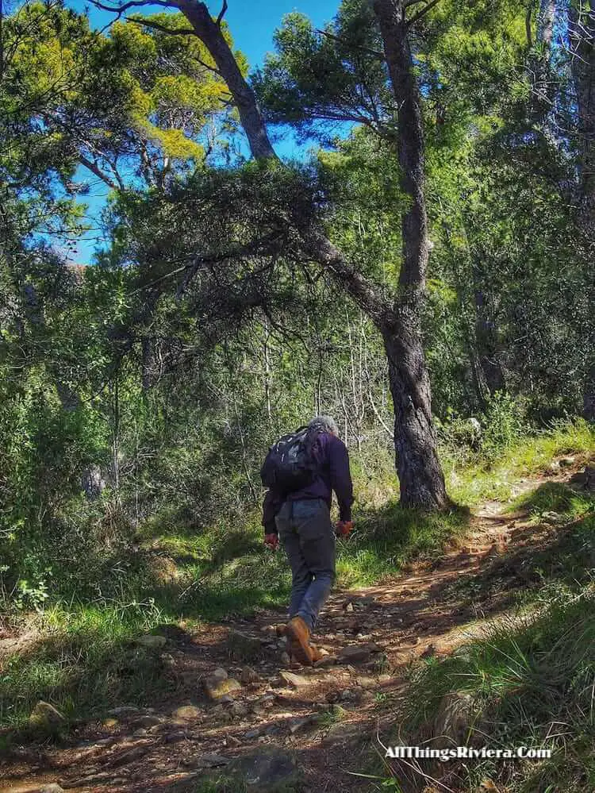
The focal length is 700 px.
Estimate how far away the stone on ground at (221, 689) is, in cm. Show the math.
Endpoints: (205, 692), (240, 683)
True size ~ 23.0 cm
Size in pixels = sqrt((240 - 205)**2 + (692 - 683)**2) = 36 px
Distance from the camera = focal length * true size / size in pixels = 700 * 23.0 / 36 = 447.2 cm
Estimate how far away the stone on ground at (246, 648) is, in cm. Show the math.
Endpoints: (226, 646), (261, 646)
True size ~ 27.3 cm
Size in pixels = 261 - 226 = 35 px
Distance from the camera = focal length * true size / size in pixels = 700 * 27.3 / 35 = 546.0 cm
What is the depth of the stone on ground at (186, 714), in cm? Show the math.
Endpoints: (171, 715), (201, 711)
True size ~ 18.1 cm
Size in pixels = sqrt((201 - 171)**2 + (715 - 711)**2) = 30 px
Distance from the camera = focal length * true size / size in pixels = 700 * 18.1 / 30 = 422.3 cm
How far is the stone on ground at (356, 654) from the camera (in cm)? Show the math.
Endpoints: (337, 656), (371, 652)
True size ~ 23.5 cm
Size in pixels = sqrt((371 - 337)**2 + (656 - 652)**2) = 34 px
Distance from the camera = focal length * true size / size in pixels = 700 * 23.5 / 34 = 483.8 cm
